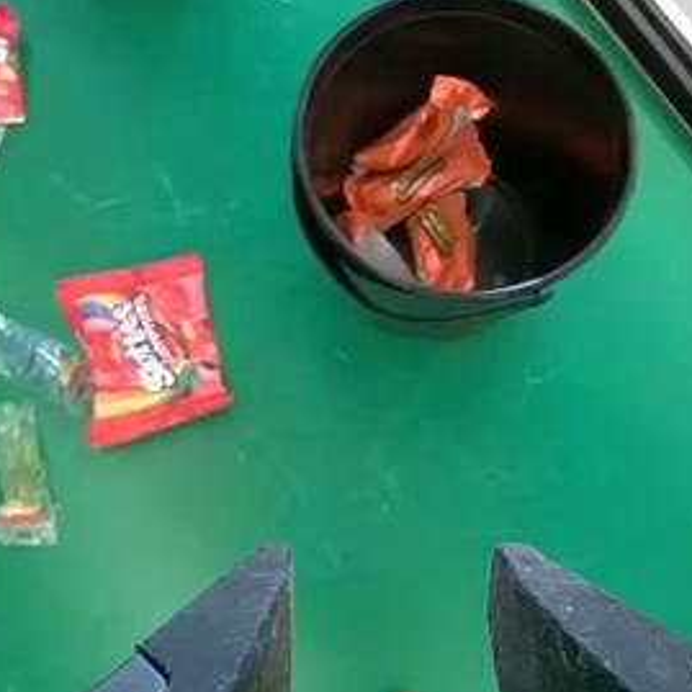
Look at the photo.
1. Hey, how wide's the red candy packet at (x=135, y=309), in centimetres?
6.6 centimetres
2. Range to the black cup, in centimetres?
40.9 centimetres
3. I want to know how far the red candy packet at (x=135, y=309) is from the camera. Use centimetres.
45.0 centimetres
